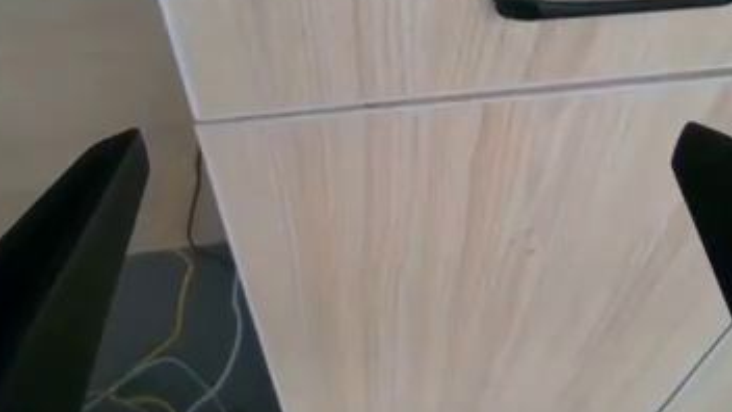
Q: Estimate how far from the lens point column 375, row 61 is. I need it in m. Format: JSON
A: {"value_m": 0.390}
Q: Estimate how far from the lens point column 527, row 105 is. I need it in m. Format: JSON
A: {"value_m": 0.445}
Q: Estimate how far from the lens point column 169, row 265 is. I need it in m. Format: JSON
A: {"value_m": 1.241}
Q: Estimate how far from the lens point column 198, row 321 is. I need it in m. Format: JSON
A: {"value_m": 1.187}
